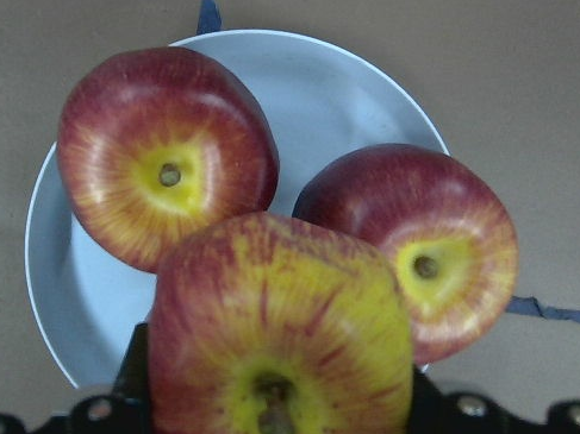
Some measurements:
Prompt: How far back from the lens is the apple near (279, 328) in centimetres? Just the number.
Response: 11.6

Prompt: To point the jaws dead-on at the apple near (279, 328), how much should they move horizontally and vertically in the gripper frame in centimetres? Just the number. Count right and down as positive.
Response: [+0.1, -2.5]

